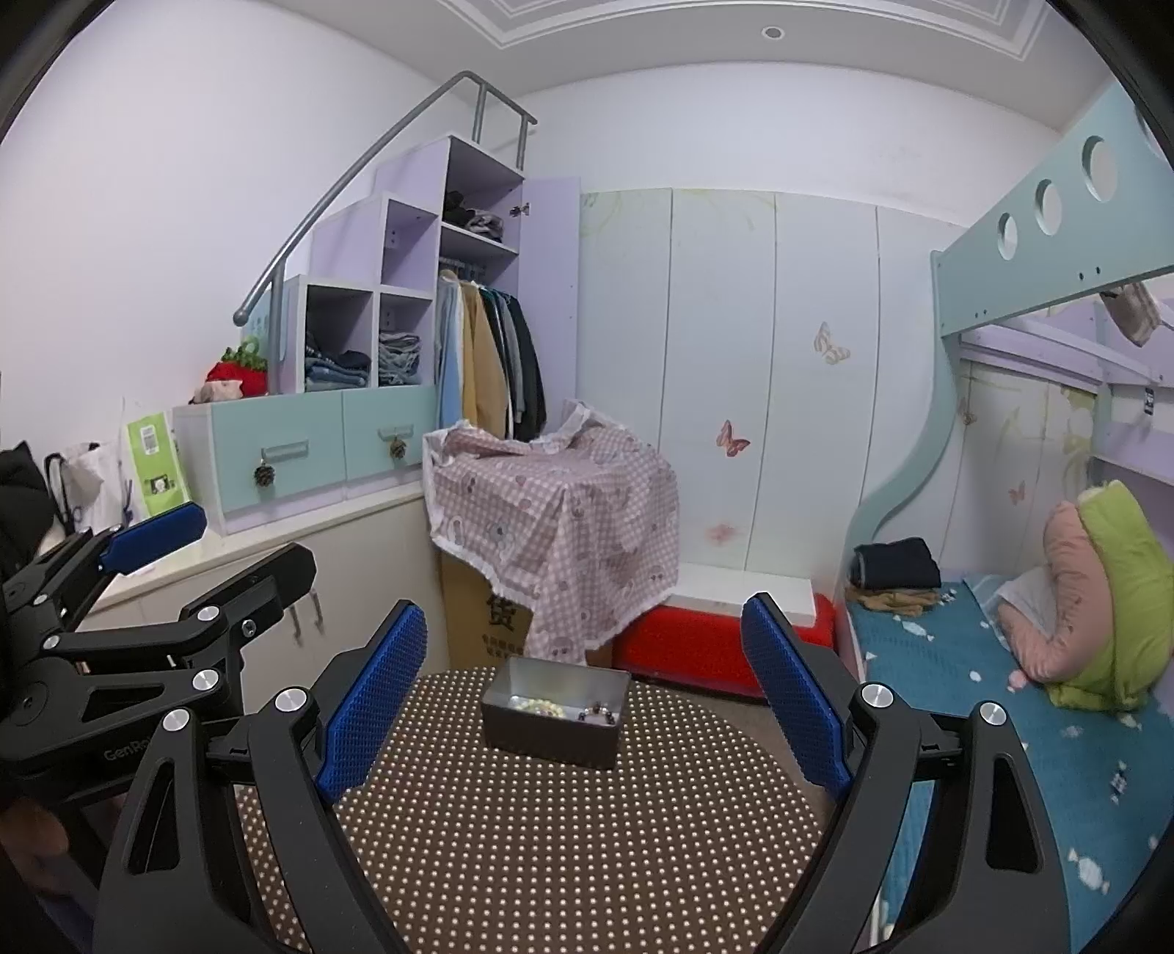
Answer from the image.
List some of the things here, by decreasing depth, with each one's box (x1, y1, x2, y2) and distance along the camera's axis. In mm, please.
1. red storage bench: [612, 594, 834, 699], 1443 mm
2. folded black clothing: [442, 190, 475, 228], 1374 mm
3. cardboard box: [440, 553, 611, 669], 1300 mm
4. folded black clothing: [848, 537, 941, 591], 1196 mm
5. pink checkered cloth: [423, 404, 679, 663], 1101 mm
6. folded black clothing: [333, 350, 371, 372], 1087 mm
7. folded jeans: [305, 361, 368, 387], 962 mm
8. gray storage box: [481, 657, 630, 769], 396 mm

